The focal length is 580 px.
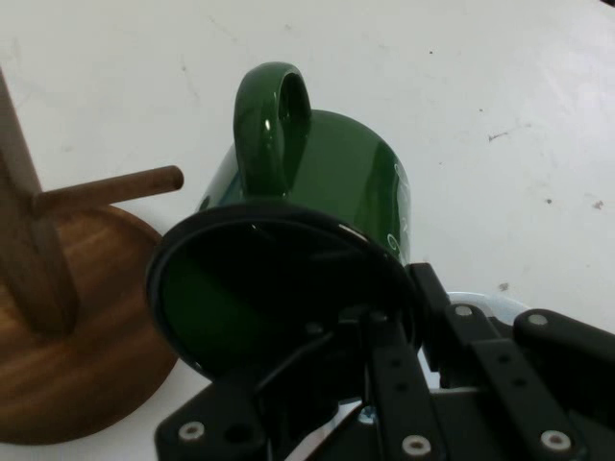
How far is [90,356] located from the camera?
31.0 cm

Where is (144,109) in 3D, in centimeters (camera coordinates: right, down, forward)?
(-12.0, -8.8, 42.9)

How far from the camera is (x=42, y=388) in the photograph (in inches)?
11.78

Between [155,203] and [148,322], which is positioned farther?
[155,203]

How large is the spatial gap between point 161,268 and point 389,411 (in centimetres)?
9.0

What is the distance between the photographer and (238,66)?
0.473 m

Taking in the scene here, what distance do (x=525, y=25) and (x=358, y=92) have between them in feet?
0.750

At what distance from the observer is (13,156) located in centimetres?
20.4

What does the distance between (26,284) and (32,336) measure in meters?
0.058

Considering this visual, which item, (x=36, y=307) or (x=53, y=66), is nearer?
(x=36, y=307)

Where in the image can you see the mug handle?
(272,121)

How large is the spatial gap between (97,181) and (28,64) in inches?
10.11

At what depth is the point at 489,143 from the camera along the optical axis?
1.668 feet

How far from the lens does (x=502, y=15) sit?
1.969 ft

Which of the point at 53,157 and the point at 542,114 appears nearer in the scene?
the point at 53,157

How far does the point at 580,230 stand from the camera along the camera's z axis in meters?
0.490

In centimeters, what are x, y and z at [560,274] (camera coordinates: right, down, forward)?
(19.9, 3.5, 46.2)

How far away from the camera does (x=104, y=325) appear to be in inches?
12.49
